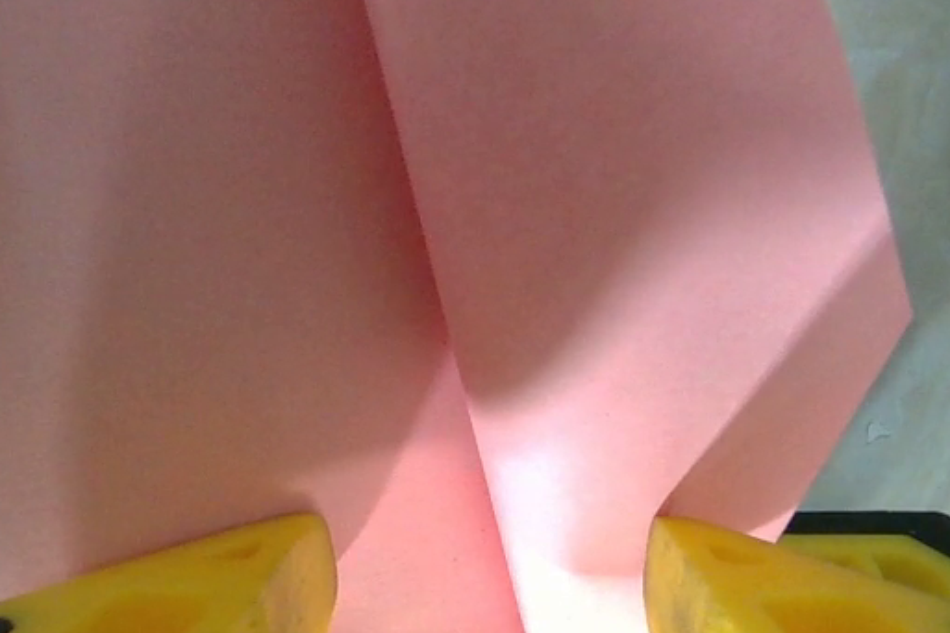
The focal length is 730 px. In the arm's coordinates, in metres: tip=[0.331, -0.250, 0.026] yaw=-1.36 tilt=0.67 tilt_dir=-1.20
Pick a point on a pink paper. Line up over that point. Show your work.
Pink paper: pixel (176, 324)
Going straight down, the gripper lands at: (442, 513)
Gap right in the picture ≈ -0.029 m
Gap up in the picture ≈ 0.036 m
Picture right, in the arm's axes = (cos(yaw), sin(yaw)) = (cos(-1.36), sin(-1.36)) = (0.209, -0.978)
Picture up, in the arm's axes = (-sin(yaw), cos(yaw)) = (0.978, 0.209)
Move = gap right × picture right + gap up × picture up = -0.029 × (0.209, -0.978) + 0.036 × (0.978, 0.209) = (0.029, 0.036) m
Target = tip + move = (0.331, -0.250) + (0.029, 0.036) = (0.360, -0.214) m
Length of the move = √(0.029² + 0.036²) = 0.046 m
Lined up already (within 0.02 m)? 0.046 ≥ 0.02, so no
